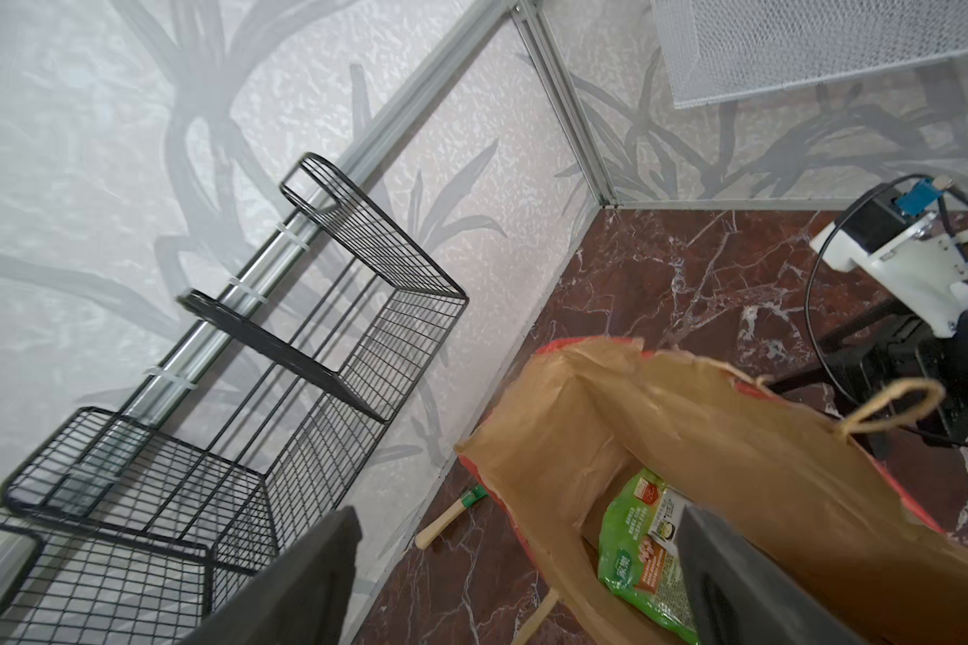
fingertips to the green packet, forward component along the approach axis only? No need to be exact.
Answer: 164 mm
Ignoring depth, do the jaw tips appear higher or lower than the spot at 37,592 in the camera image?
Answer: higher
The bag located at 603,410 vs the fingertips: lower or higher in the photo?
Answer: higher
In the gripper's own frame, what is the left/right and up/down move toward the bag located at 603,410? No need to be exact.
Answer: right 86 mm, down 149 mm
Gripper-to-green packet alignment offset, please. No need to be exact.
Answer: right 125 mm, down 287 mm
